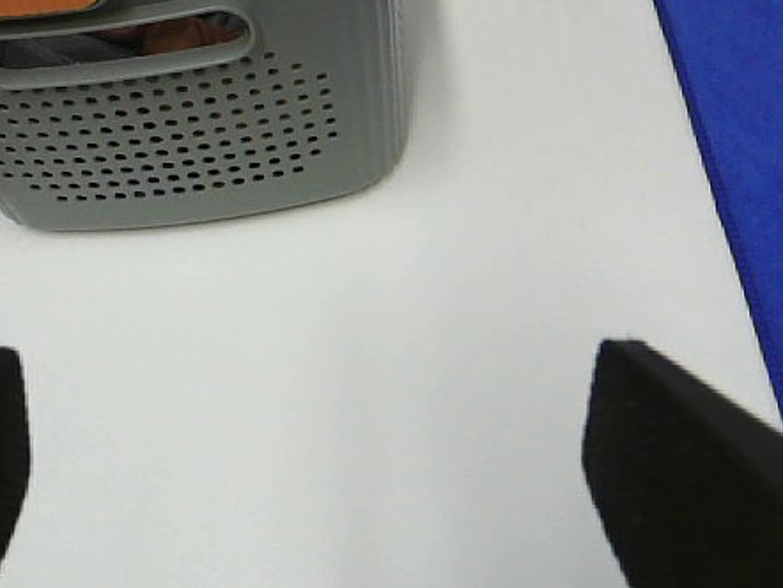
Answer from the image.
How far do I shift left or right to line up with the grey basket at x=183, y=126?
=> 5.2 cm to the left
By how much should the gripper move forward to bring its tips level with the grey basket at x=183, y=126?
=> 28.2 cm
